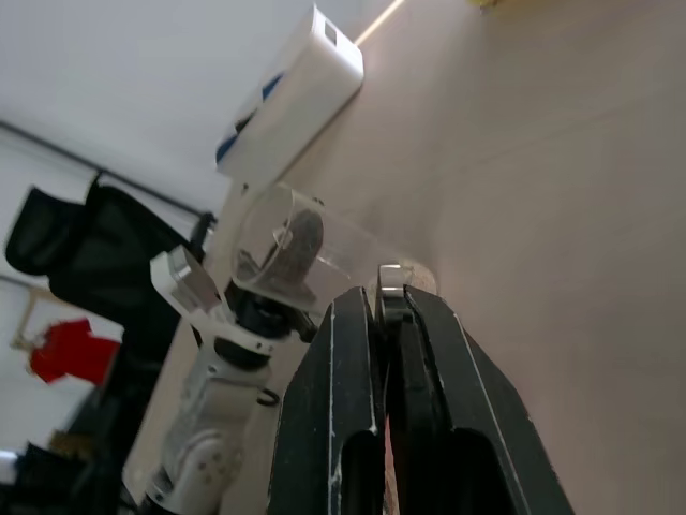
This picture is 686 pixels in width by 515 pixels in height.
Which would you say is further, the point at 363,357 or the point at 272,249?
the point at 272,249

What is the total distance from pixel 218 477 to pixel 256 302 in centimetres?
14.2

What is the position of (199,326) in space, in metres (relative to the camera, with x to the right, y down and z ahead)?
(-0.100, 0.051, 0.307)

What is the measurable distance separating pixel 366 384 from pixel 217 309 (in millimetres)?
260

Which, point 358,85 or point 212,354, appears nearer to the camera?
point 212,354

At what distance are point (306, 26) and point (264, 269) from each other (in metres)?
0.425

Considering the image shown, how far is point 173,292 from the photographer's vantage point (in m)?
0.285

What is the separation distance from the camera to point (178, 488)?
312mm

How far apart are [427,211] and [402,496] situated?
0.284 meters

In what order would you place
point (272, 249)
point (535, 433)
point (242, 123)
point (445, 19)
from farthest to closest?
1. point (242, 123)
2. point (445, 19)
3. point (272, 249)
4. point (535, 433)

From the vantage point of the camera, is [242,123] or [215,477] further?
[242,123]

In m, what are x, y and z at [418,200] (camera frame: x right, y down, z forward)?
(0.066, -0.046, 0.347)

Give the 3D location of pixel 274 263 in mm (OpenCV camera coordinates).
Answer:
(-35, 4, 241)

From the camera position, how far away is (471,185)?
303mm

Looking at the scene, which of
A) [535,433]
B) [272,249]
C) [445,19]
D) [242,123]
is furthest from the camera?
[242,123]

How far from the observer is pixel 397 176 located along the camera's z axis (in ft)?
1.278

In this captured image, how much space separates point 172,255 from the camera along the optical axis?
0.967 feet

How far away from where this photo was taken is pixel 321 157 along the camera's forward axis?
55.8 cm

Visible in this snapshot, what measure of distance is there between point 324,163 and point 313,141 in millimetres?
75

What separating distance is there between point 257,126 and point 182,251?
1.048ft

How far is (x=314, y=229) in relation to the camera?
24.5cm

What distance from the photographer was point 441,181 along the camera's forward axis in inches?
13.17

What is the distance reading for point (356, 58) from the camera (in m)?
0.554
